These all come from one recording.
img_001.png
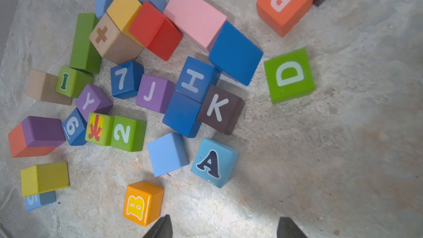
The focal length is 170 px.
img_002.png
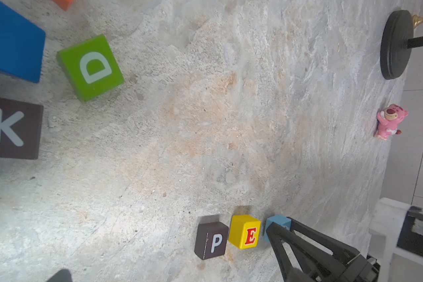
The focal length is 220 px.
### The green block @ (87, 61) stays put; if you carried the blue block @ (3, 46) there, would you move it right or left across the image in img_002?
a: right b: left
a

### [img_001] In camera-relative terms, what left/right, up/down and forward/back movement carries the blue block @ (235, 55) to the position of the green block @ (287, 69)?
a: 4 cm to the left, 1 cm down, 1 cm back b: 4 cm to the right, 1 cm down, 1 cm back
b

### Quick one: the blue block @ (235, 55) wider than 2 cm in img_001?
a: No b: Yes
b

